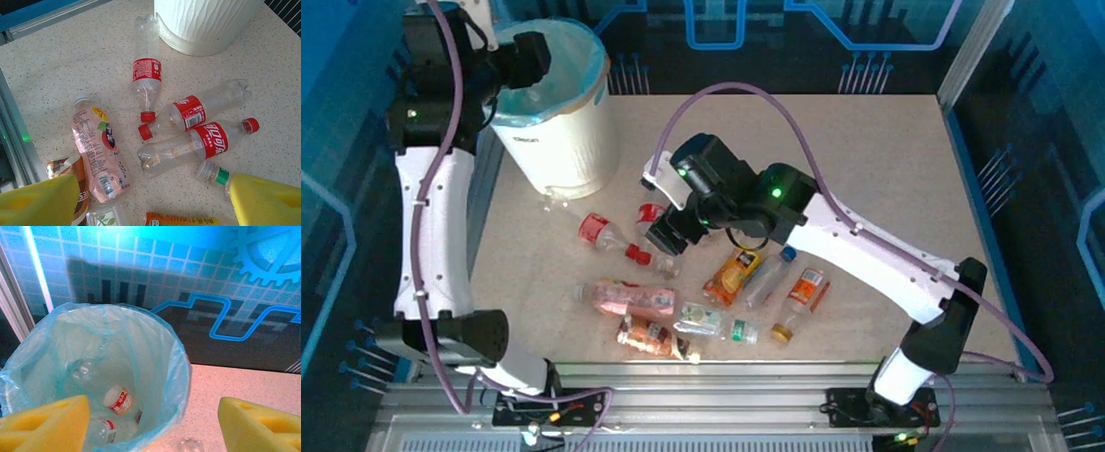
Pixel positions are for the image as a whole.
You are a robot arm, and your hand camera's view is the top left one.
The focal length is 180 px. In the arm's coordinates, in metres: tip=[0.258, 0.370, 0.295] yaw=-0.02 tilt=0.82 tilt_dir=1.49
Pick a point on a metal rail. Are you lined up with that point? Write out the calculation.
Metal rail: pixel (12, 127)
Where the gripper would land if it went straight down: (144, 183)
Offset right in the picture ≈ -0.288 m
Offset up in the picture ≈ 0.115 m
Picture right, in the arm's axes = (cos(yaw), sin(yaw)) = (cos(-0.02), sin(-0.02)) = (1.000, -0.020)
Picture up, in the arm's axes = (-sin(yaw), cos(yaw)) = (0.020, 1.000)
Move = offset right × picture right + offset up × picture up = -0.288 × (1.000, -0.020) + 0.115 × (0.020, 1.000) = (-0.286, 0.121) m
Target = tip + move = (0.258, 0.370) + (-0.286, 0.121) = (-0.028, 0.491) m
Distance to move = √((-0.286)² + 0.121²) = 0.311 m
Lined up (within 0.02 m)? 0.311 ≥ 0.02, so no
